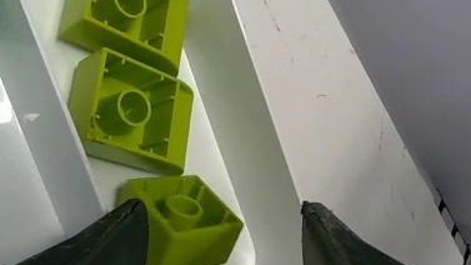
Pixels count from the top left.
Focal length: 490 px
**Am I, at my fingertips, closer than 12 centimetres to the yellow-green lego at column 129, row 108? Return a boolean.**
true

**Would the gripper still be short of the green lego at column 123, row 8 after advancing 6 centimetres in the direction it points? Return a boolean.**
true

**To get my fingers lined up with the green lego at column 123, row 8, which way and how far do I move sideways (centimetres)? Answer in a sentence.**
Lining my fingers up with the green lego at column 123, row 8 takes a sideways move of 3.8 centimetres to the left.

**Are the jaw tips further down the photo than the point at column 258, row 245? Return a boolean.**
False.

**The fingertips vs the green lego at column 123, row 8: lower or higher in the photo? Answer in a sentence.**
The fingertips are lower in the photo.

